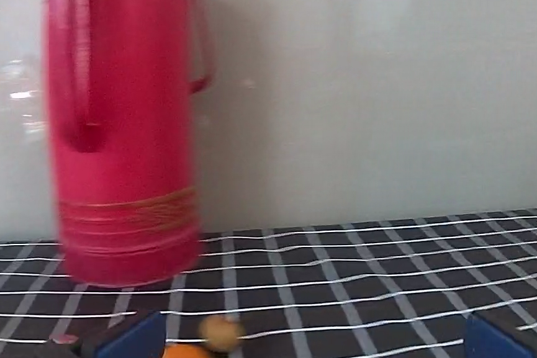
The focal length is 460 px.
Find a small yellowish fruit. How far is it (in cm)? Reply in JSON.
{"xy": [221, 332], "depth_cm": 29.8}
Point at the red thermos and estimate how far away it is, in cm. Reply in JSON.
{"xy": [121, 92], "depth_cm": 35.0}
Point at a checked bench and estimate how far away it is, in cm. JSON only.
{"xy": [451, 279], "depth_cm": 41.9}
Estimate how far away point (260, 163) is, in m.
0.540
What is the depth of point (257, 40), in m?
0.503
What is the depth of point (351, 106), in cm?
54.6
